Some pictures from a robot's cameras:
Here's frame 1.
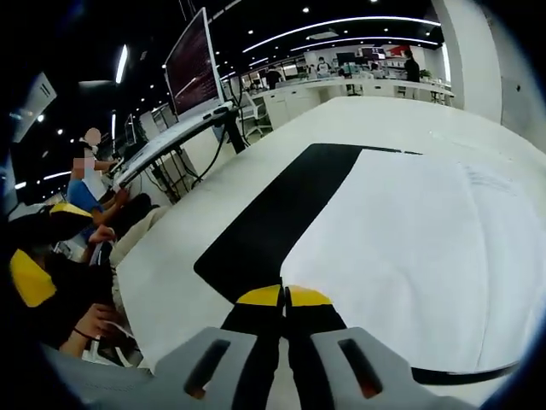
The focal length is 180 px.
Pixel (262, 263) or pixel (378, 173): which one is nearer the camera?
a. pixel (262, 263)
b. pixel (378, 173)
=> a. pixel (262, 263)
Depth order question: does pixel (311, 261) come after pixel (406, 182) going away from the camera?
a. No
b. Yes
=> a. No
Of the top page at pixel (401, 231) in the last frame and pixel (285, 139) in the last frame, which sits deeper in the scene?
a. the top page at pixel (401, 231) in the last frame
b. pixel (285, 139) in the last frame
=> b. pixel (285, 139) in the last frame
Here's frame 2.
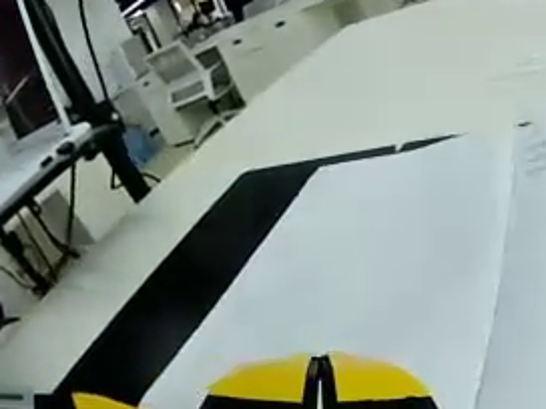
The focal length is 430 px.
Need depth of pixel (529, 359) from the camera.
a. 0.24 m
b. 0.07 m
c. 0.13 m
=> c. 0.13 m
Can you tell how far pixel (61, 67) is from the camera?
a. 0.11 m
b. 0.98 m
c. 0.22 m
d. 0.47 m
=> d. 0.47 m
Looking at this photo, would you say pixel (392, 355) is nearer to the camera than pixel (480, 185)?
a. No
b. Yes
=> b. Yes
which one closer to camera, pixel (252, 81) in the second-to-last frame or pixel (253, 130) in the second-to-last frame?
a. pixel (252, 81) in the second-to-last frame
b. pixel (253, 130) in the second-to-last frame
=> b. pixel (253, 130) in the second-to-last frame
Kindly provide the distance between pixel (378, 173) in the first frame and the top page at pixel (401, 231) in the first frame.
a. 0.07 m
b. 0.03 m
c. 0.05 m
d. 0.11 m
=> d. 0.11 m
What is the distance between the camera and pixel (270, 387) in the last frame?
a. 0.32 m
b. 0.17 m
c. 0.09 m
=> c. 0.09 m
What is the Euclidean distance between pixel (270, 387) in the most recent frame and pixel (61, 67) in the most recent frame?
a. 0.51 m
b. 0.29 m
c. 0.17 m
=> a. 0.51 m
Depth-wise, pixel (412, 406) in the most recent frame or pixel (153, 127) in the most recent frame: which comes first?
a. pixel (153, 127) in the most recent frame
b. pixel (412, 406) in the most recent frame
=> b. pixel (412, 406) in the most recent frame
